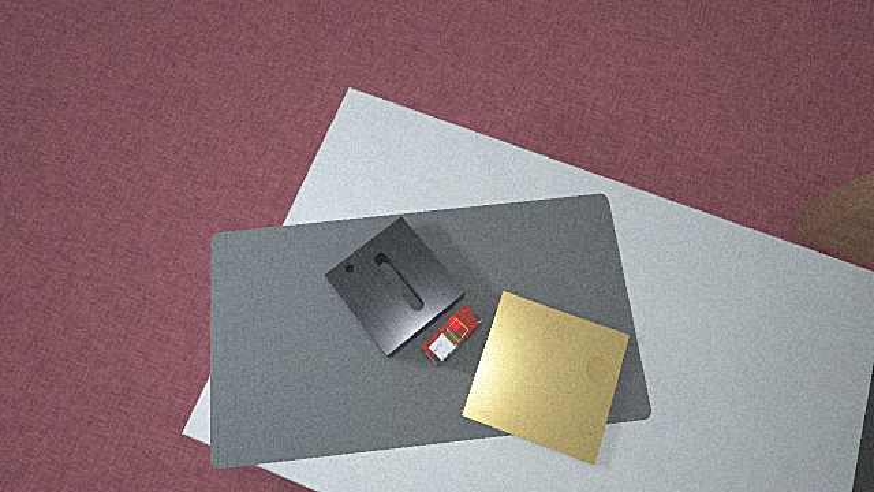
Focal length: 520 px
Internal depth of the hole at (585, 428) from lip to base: 0.4 cm
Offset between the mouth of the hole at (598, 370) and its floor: 0.8 cm
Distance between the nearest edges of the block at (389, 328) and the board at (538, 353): 4.7 cm
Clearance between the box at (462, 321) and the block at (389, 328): 0.9 cm
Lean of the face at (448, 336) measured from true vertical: 90°
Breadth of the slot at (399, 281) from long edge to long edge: 1.6 cm
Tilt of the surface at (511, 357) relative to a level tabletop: 0°
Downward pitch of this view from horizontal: 75°
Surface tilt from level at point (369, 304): 0°
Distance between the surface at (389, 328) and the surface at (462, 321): 9.1 cm
